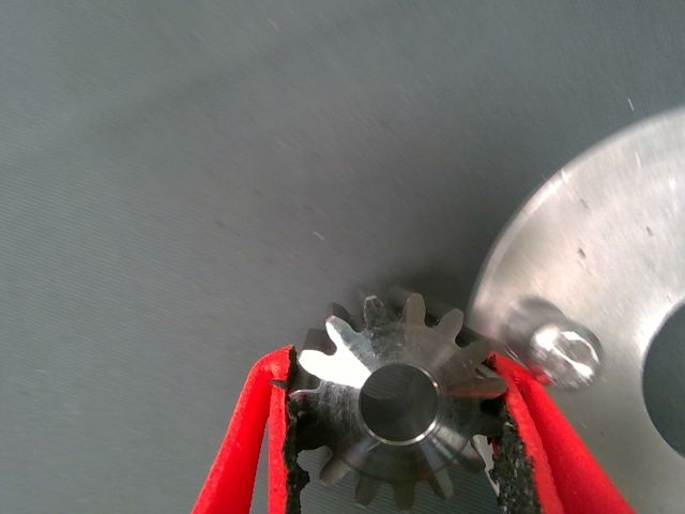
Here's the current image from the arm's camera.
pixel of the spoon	no spoon in view
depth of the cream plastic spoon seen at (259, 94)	not in this picture
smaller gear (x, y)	(398, 402)
